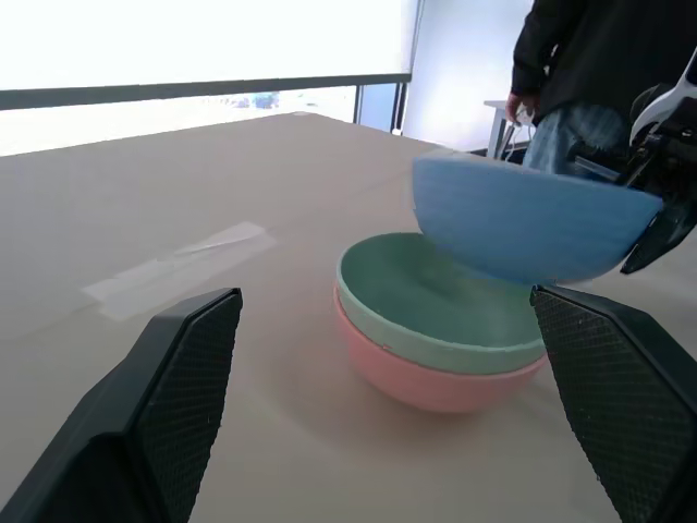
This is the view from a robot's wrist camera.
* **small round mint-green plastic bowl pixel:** (441, 304)
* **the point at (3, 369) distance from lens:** 252 mm
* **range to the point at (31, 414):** 228 mm
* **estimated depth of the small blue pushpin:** not found
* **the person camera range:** 940 mm
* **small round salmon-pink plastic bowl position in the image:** (430, 376)
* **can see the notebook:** no
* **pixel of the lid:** not in view
